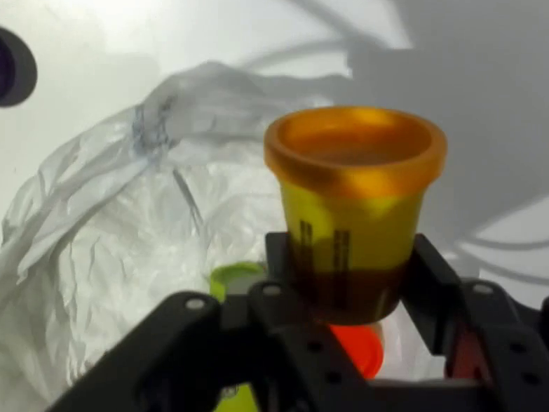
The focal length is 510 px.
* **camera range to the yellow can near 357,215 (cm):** 13
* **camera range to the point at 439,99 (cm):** 31
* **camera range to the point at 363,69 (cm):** 30
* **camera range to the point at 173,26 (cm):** 29
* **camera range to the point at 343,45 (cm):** 30
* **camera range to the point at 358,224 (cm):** 14
